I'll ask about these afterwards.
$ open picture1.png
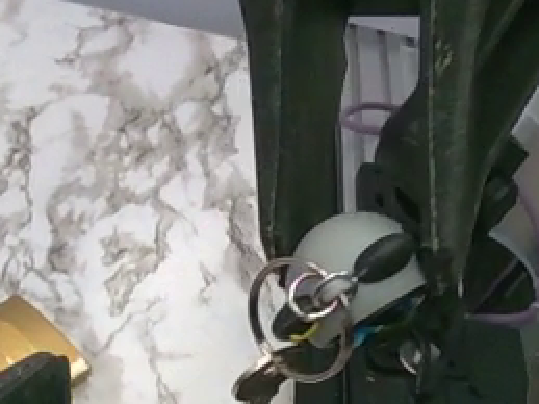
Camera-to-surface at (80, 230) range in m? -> The surface at (80, 230) sits about 0.552 metres away.
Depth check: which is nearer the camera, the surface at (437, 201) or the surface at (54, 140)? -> Should be the surface at (437, 201).
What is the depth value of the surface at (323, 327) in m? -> It's 0.137 metres away.
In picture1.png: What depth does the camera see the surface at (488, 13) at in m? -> About 0.154 metres.
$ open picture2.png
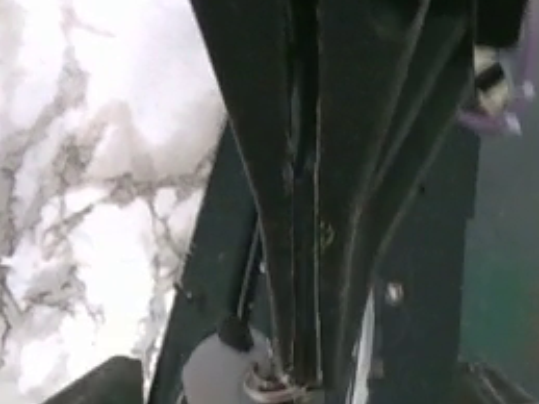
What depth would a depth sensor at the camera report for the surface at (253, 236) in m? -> 0.405 metres from the camera.
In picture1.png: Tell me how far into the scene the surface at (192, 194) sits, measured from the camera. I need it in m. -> I'd estimate 0.599 metres.
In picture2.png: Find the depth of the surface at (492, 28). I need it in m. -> Depth: 0.174 metres.
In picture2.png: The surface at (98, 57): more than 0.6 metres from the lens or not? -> nope
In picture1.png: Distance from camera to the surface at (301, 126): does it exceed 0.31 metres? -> nope
